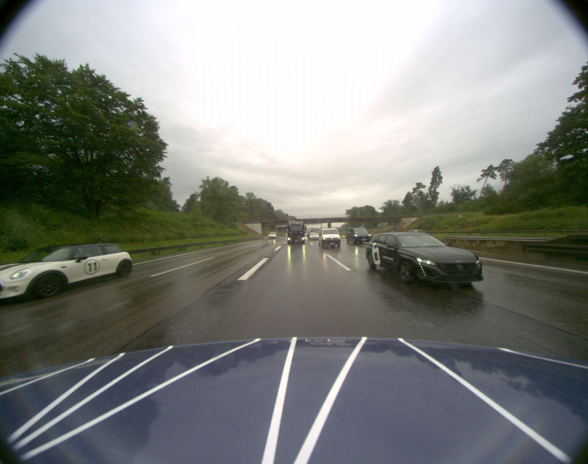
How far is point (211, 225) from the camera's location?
4092cm

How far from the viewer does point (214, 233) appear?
35669mm

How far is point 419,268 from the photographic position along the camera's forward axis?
550 centimetres

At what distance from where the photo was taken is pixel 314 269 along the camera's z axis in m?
9.14

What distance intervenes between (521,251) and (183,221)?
122ft

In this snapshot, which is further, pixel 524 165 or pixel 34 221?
pixel 524 165

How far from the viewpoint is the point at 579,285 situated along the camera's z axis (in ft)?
17.2

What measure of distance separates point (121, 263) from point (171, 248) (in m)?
11.5

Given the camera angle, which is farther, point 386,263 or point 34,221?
point 34,221

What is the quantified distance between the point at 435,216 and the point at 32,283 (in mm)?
71893

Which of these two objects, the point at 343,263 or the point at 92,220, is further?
the point at 92,220

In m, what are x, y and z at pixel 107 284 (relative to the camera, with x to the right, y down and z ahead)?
(-6.76, 1.81, 7.43)

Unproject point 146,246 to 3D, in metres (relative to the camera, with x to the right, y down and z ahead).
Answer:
(-13.42, 1.07, 18.62)

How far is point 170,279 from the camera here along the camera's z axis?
26.9 feet

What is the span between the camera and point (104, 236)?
1557 centimetres

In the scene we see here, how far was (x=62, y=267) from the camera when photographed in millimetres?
6058

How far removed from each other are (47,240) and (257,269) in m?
13.6

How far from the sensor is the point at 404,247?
25.7ft

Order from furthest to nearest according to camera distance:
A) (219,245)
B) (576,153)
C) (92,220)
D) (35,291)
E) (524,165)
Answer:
(524,165) > (576,153) > (219,245) > (92,220) > (35,291)

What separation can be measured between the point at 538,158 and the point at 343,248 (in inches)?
2199

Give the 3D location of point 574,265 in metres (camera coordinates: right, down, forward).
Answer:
(7.24, 0.80, 5.34)

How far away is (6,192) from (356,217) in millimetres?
70296

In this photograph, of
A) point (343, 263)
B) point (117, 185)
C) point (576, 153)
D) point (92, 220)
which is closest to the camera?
point (343, 263)
